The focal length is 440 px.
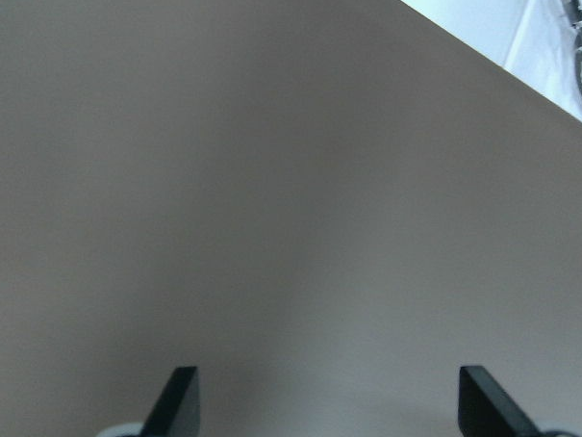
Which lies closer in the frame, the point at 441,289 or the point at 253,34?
the point at 253,34

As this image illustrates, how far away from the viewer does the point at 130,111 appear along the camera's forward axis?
0.30 m

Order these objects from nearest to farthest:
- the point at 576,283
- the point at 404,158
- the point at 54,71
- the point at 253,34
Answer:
the point at 54,71 → the point at 253,34 → the point at 404,158 → the point at 576,283

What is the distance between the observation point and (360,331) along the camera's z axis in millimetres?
382

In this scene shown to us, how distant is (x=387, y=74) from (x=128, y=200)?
26.3 cm

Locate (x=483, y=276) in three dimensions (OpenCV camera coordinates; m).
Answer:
(0.194, 0.059, 0.447)

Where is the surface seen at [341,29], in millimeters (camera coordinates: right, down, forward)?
(45, -169, 394)

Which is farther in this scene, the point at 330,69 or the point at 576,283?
the point at 576,283

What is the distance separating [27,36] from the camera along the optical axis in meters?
0.28

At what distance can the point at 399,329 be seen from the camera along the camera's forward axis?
0.40 m

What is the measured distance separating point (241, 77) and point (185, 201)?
0.355 feet

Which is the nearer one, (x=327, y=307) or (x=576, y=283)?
(x=327, y=307)

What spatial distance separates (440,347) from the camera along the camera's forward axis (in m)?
0.42

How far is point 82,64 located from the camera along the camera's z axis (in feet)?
0.96

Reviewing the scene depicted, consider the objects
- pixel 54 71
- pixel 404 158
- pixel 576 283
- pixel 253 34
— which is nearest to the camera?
pixel 54 71

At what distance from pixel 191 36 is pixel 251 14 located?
0.184 ft

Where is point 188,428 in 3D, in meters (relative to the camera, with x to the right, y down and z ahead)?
(-0.028, 0.057, 0.121)

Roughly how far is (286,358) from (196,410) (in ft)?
0.73

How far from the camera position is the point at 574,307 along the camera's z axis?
0.50 metres

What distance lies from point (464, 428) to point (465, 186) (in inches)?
14.00

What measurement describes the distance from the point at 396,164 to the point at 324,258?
11.9 cm

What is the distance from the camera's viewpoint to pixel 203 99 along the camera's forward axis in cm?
32.7

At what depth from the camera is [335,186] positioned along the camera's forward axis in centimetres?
38.4
